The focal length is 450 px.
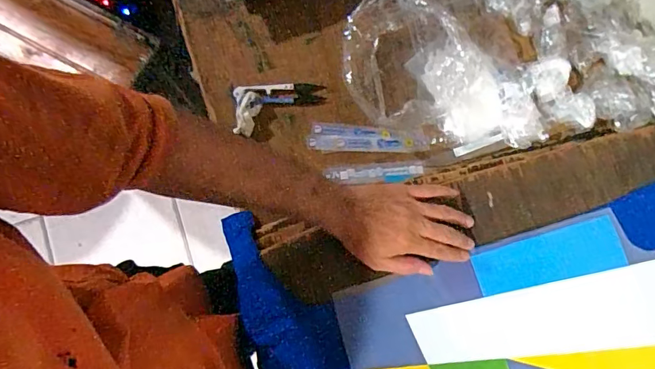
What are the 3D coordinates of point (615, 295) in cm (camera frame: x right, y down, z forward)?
(34.7, 13.3, 54.1)

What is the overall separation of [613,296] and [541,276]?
0.287ft

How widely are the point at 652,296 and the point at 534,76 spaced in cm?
30.6

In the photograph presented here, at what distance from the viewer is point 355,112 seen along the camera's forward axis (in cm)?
60.7

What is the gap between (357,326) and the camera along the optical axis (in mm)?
528

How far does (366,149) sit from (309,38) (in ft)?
0.560

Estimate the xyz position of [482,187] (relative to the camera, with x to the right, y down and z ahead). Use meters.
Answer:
(0.197, 0.003, 0.568)

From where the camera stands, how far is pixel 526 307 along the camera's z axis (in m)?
0.540

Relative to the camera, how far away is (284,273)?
546 millimetres

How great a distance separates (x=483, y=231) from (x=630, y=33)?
0.335 metres

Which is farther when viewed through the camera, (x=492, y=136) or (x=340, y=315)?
(x=492, y=136)

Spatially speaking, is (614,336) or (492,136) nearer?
(614,336)

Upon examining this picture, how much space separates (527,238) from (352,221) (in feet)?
0.729

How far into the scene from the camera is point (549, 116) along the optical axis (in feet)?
1.987

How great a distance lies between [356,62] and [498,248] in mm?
301

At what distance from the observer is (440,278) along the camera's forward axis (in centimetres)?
54.2

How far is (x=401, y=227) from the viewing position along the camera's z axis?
0.500 meters

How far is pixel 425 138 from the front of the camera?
1.994 feet

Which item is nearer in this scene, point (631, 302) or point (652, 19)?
point (631, 302)

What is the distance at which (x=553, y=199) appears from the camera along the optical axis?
1.875 ft

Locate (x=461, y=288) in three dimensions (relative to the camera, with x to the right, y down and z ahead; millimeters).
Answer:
(162, 125, 542)
